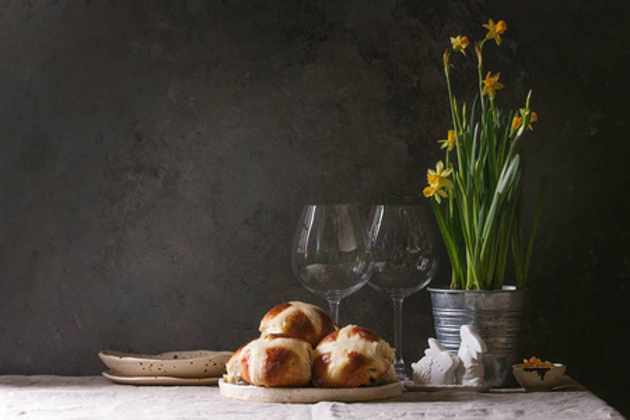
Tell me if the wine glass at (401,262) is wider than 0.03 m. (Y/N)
Y.
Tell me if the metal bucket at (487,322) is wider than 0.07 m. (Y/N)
Y.
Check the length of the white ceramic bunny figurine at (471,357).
0.07 m.
